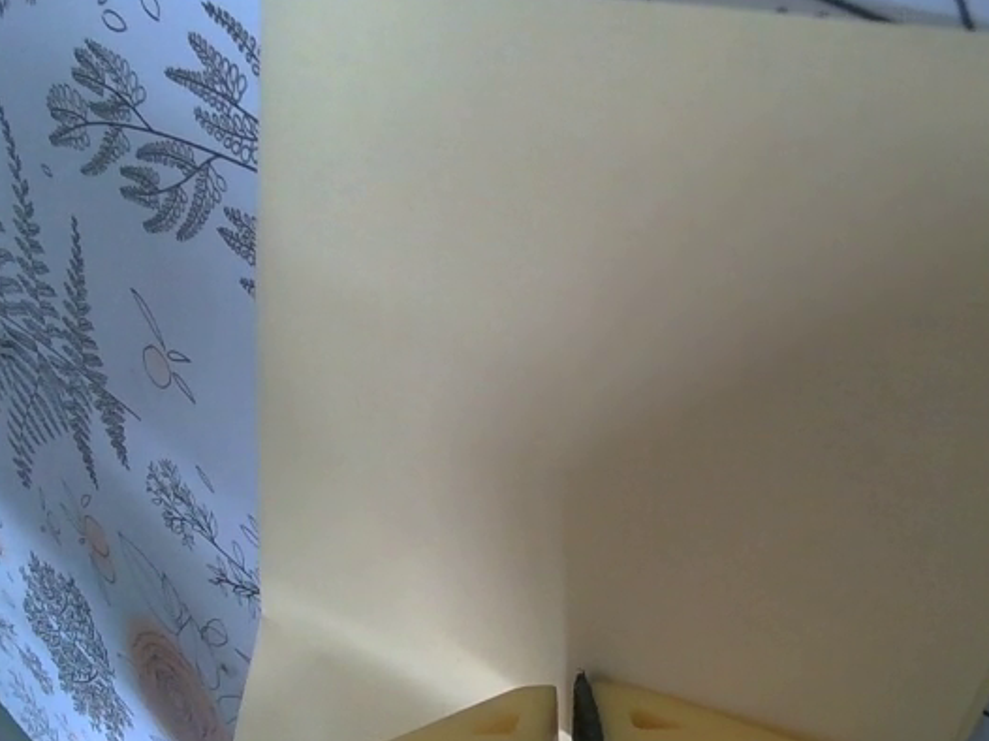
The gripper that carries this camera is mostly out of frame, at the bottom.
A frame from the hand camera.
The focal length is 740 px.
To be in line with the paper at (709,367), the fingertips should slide 12 mm to the right.
